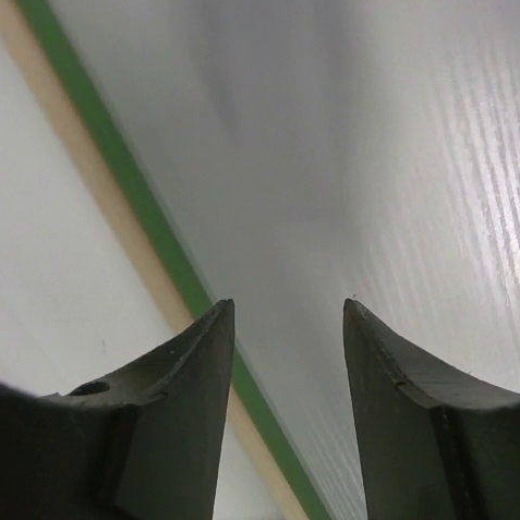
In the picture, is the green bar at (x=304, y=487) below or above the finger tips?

The green bar at (x=304, y=487) appears below the finger tips in the picture.

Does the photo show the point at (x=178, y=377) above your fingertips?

No.

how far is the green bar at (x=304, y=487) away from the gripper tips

Something like 6.2 inches.

